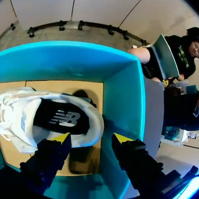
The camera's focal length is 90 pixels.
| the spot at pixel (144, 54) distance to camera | 25.8 in |
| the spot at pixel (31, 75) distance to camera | 5.5 in |
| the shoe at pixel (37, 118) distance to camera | 5.3 in |
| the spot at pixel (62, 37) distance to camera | 37.1 in |
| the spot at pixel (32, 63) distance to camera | 3.8 in |
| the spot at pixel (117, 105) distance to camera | 6.2 in |
